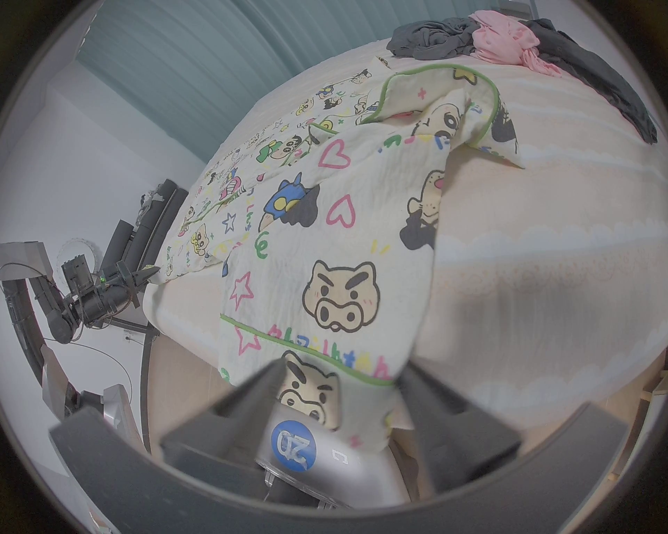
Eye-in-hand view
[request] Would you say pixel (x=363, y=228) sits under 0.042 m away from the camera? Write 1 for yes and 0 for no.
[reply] 0
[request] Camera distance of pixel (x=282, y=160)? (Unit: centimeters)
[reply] Roughly 21.0 cm from the viewpoint.
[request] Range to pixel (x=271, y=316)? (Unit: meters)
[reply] Depth: 0.112 m.
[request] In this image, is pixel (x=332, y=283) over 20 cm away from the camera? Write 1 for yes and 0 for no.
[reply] 0
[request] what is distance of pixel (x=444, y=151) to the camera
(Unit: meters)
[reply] I'd say 0.078 m.
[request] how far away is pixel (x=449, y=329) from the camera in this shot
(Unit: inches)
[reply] Approximately 2.9 in.
